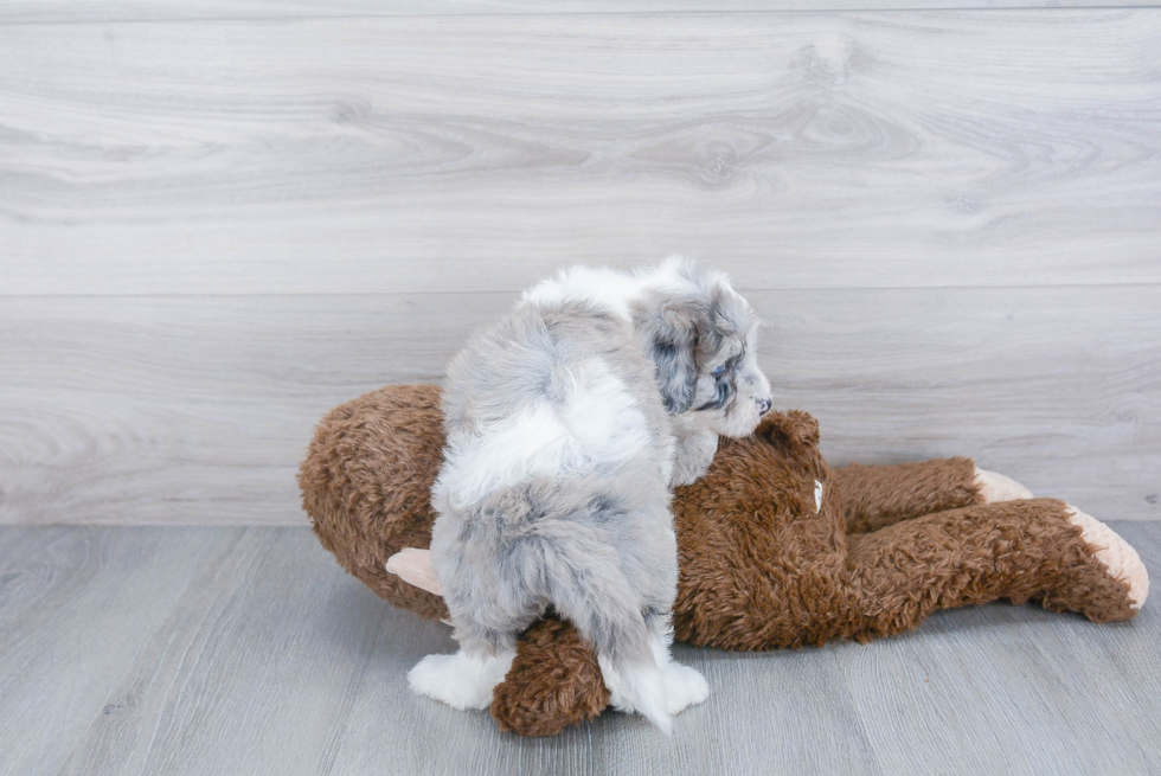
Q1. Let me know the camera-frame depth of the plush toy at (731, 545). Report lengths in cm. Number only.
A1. 86.0

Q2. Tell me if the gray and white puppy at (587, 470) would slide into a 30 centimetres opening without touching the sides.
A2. Yep

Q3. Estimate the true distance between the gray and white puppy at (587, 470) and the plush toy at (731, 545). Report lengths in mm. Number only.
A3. 176

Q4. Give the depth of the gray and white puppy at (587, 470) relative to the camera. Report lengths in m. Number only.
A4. 0.735

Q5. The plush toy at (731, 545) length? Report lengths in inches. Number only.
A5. 24.3

